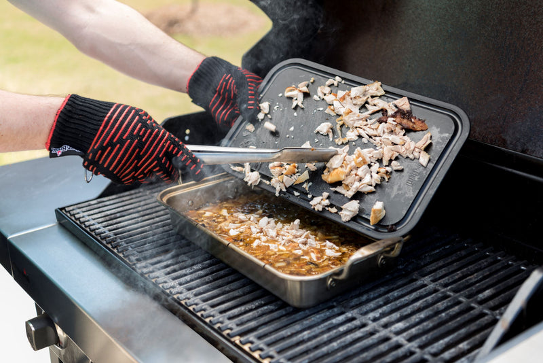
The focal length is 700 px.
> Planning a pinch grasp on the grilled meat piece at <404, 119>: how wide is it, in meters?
0.029 m.
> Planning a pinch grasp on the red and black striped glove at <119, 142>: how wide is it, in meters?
0.121 m.
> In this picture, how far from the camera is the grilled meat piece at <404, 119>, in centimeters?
114.1 cm.
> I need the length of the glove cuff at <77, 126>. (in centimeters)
11.9 cm.
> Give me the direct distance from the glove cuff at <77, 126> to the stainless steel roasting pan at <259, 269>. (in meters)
0.383 m.
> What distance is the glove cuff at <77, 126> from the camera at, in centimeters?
112.0 cm.
